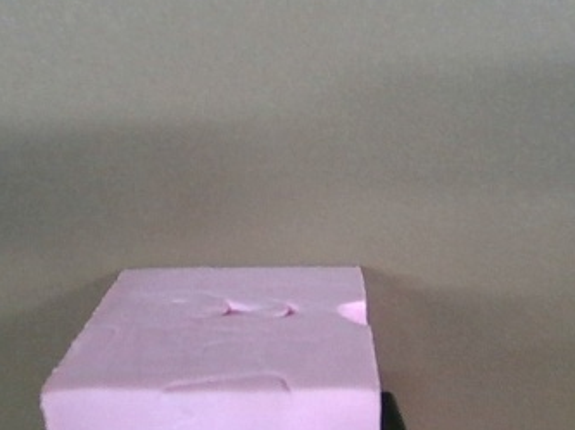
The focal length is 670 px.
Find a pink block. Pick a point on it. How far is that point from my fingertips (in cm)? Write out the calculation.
Where the fingertips would meet: at (232, 417), depth: about 16.4 cm
Pink block: at (213, 399), depth: about 11.9 cm
Forward = object depth - fingertip depth = 11.9 - 16.4 = -4.5 cm
Right of the fingertips: about -0.1 cm
Down from the fingertips: about -2.0 cm
Distance = sqrt(forward^2 + right^2 + down^2) = sqrt((-4.5)^2 + (-0.1)^2 + (-2.0)^2) = 4.9 cm
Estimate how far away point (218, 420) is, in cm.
12.0
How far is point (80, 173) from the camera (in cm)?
17.1
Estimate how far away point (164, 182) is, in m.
0.171
